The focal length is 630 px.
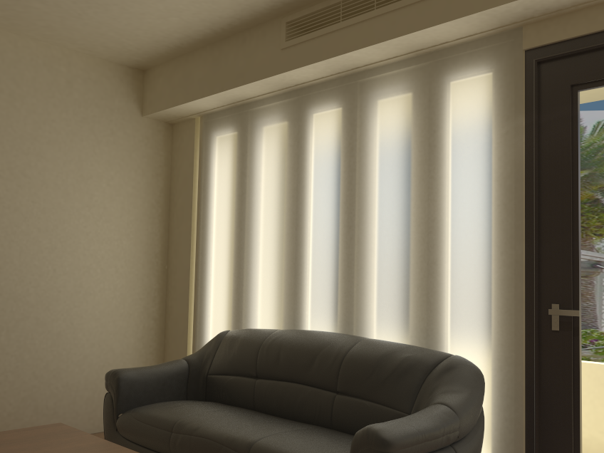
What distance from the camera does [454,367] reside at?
312 cm

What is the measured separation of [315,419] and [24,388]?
240 centimetres

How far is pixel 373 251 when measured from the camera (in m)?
3.90

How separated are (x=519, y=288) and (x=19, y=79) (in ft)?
12.6

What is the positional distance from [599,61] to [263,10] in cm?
214

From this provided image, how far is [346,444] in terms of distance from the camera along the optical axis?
298cm

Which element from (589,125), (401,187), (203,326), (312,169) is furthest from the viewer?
(203,326)

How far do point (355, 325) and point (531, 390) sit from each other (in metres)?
1.19

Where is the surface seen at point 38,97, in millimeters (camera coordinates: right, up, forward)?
(-1978, 966, 4852)

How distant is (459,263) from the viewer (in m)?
3.45

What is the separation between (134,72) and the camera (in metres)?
5.43

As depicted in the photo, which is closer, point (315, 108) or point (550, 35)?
point (550, 35)

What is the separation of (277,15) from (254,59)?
0.34 metres

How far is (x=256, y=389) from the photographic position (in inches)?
153

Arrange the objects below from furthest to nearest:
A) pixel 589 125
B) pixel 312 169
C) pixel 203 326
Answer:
pixel 203 326
pixel 312 169
pixel 589 125

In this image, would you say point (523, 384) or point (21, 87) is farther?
point (21, 87)

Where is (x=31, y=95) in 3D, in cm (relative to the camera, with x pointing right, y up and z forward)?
(-202, 97, 482)

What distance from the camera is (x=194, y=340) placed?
5195mm

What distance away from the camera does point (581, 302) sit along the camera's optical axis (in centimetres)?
303

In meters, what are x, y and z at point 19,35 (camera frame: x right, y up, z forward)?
(-2.08, 1.41, 4.78)

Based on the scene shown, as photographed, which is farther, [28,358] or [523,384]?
[28,358]

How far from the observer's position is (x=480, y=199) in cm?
339

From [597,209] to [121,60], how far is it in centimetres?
389
